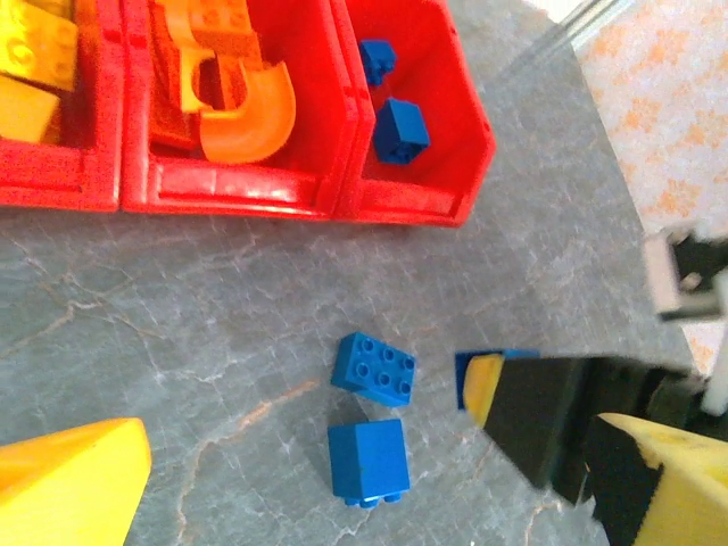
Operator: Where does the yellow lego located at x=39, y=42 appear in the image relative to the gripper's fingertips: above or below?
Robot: above
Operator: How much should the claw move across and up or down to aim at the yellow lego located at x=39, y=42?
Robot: 150 millimetres to the left / 79 millimetres up
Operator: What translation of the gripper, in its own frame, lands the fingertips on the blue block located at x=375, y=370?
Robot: 7 millimetres to the right / 101 millimetres down / 153 millimetres forward
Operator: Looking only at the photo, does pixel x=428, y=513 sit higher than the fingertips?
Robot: no
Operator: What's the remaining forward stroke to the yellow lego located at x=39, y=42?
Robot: 158 millimetres
